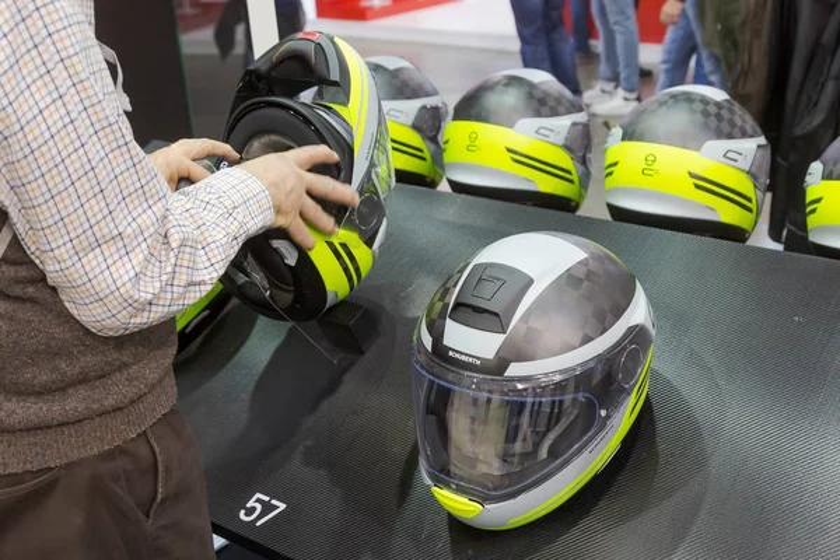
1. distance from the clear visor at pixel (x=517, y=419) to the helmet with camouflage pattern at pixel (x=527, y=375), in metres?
Around 0.048m, point to point.
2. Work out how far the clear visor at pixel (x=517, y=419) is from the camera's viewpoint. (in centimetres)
It's roughly 127.5cm from the lens.
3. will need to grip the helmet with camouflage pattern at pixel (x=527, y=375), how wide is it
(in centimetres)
About 24.3cm.
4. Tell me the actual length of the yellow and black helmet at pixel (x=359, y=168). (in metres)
About 0.338m, I think.
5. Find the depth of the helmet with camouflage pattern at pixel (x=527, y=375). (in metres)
Looks like 1.261m.
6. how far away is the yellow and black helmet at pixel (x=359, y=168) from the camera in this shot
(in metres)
Roughly 1.453m from the viewpoint.
